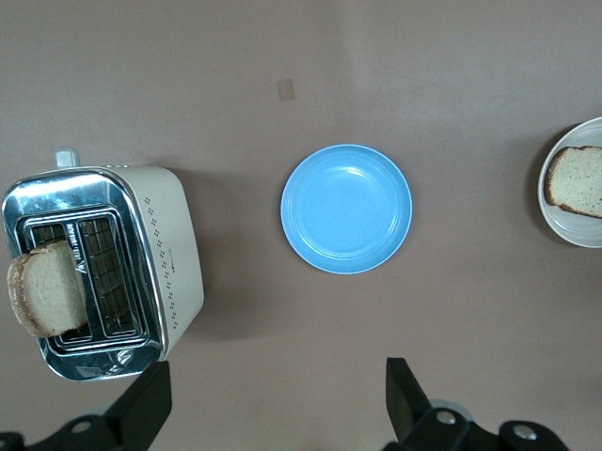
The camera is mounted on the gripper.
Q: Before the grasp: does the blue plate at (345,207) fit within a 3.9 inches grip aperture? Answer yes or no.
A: no
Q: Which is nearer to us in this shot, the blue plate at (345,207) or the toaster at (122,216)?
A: the toaster
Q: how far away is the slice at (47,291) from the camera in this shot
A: around 38.8 centimetres
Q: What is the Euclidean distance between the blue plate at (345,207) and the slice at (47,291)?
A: around 39.8 centimetres
